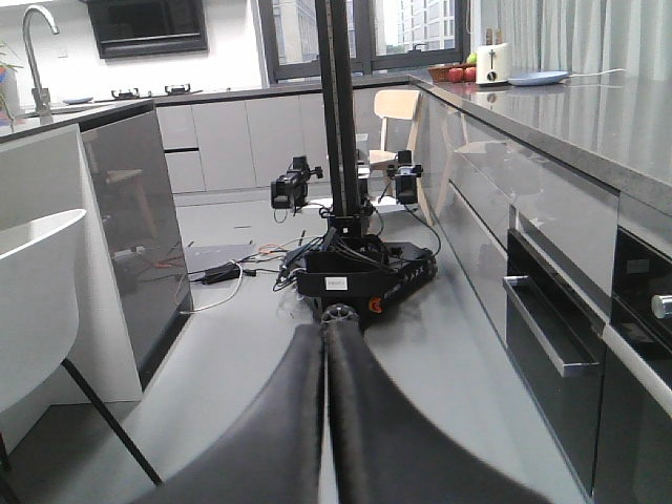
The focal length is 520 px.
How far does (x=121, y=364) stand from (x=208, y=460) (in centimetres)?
183.4

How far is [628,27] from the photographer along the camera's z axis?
1.99 meters

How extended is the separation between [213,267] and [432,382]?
4.986 ft

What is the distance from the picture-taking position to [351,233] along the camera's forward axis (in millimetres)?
2152

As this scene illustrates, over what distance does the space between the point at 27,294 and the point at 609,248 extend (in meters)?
1.00

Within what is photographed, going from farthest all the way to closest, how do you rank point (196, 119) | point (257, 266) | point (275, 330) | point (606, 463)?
point (196, 119) > point (257, 266) > point (275, 330) > point (606, 463)

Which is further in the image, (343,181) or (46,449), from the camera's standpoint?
(343,181)

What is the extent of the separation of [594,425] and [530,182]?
20.63 inches

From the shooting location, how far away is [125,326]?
1.69 meters

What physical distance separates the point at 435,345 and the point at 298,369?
1872 mm

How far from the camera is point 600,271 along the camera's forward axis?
34.89 inches

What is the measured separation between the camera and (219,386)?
5.843 feet

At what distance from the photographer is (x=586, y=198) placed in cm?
90.3

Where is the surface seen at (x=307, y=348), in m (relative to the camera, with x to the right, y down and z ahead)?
(-0.003, 0.023, 0.102)

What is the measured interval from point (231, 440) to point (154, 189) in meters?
2.03

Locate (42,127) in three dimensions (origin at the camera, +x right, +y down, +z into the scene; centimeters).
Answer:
(-72.7, -26.9, 136.2)

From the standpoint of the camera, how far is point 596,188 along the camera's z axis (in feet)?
2.83

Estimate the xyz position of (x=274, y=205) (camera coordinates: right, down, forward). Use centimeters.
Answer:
(-20.1, -10.6, 217.0)

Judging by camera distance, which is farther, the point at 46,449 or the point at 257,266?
the point at 257,266

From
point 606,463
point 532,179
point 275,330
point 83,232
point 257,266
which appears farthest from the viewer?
point 257,266

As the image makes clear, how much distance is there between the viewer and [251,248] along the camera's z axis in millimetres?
3051

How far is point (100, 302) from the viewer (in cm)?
165.5

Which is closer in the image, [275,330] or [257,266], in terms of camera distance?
[275,330]
